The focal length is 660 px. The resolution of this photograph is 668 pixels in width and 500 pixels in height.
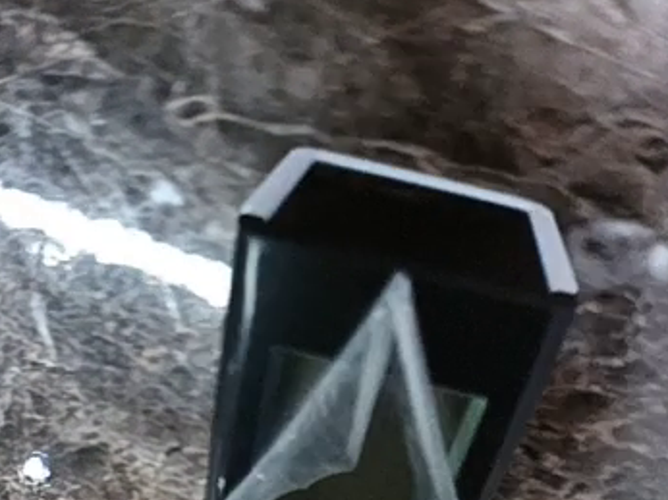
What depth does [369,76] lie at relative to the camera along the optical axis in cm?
6.9

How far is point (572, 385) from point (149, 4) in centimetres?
6.9

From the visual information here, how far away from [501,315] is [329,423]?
20mm

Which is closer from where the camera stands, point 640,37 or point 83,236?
point 640,37

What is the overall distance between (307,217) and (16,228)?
0.05 m

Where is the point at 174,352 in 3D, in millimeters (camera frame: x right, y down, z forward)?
(-22, 14, 89)

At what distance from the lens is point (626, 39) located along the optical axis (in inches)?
2.46

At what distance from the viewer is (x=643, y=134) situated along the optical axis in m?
0.07

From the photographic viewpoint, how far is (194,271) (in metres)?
0.08

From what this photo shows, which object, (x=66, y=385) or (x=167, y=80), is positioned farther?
(x=66, y=385)

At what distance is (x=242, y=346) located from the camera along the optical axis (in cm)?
6.2

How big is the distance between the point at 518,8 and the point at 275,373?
4.4 cm

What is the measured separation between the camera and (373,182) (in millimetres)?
68

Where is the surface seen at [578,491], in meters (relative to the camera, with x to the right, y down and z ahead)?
(0.035, 0.034, 0.087)

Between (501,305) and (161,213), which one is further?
(161,213)

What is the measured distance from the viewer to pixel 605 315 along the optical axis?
0.07 m

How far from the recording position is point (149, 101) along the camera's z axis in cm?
7.5

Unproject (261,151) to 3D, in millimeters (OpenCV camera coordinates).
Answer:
(-8, -11, 75)

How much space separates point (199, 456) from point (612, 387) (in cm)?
6.1

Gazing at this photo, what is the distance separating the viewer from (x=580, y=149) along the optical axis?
0.07m

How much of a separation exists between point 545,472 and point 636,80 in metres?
0.05
